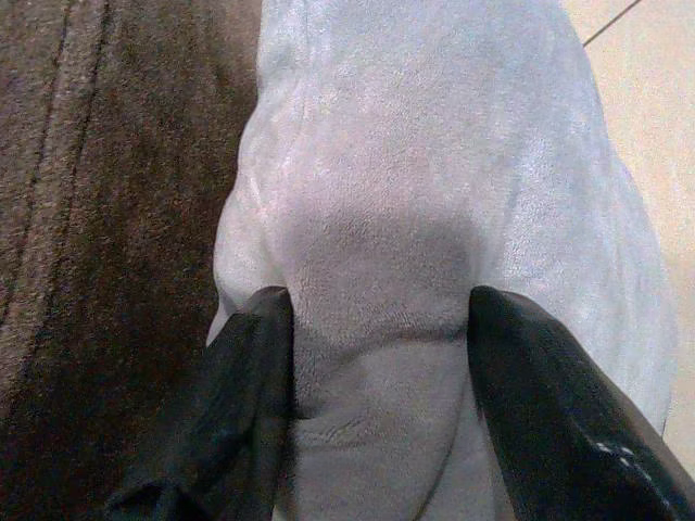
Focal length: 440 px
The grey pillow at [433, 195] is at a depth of 9.7 cm.
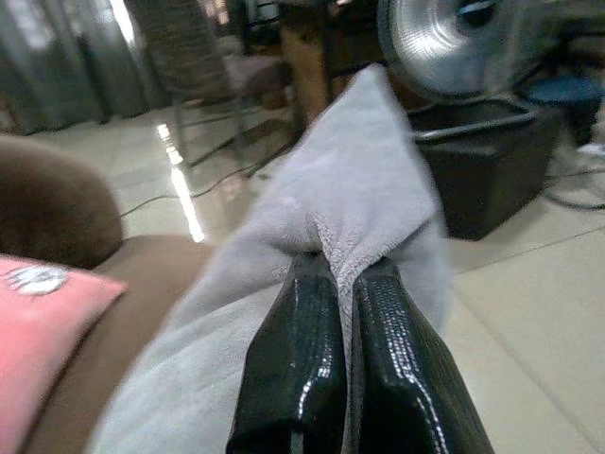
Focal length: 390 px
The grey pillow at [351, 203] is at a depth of 10.7 cm.
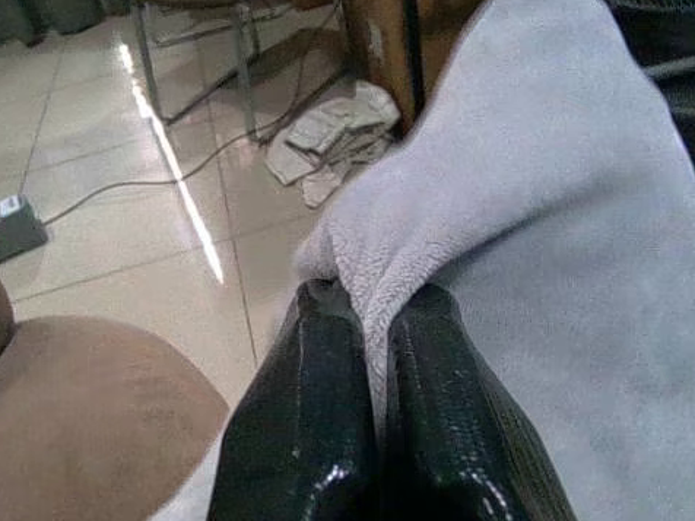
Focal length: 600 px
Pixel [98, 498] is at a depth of 44.5 cm.
